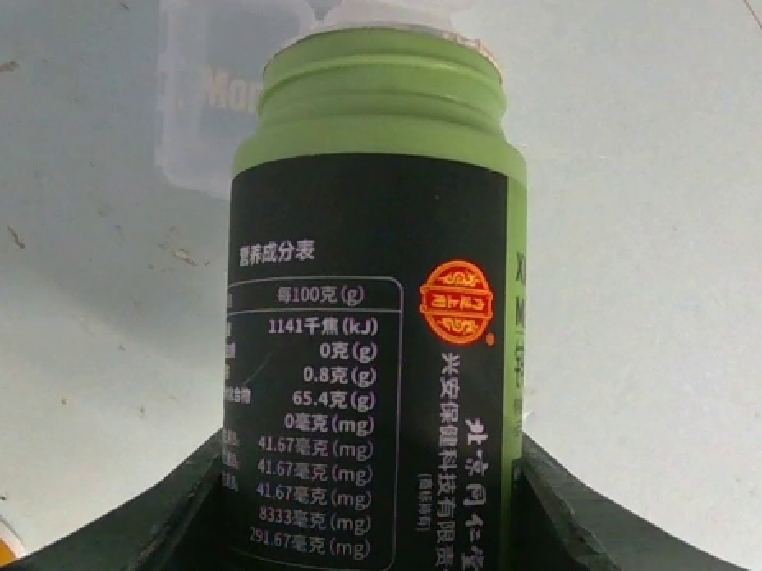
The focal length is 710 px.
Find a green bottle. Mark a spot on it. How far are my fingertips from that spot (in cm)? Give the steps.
Where the fingertips would meet: pixel (378, 444), depth ≈ 14.9 cm
Green bottle: pixel (378, 187), depth ≈ 9.7 cm
Forward = object depth - fingertip depth = 9.7 - 14.9 = -5.2 cm
Right of the fingertips ≈ 0.1 cm
Down from the fingertips ≈ -4.2 cm
Total distance = √(forward² + right² + down²) = √((-5.2)² + 0.1² + (-4.2)²) = 6.7 cm
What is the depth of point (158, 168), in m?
0.162
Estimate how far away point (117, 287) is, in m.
0.171
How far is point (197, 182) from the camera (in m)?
0.163
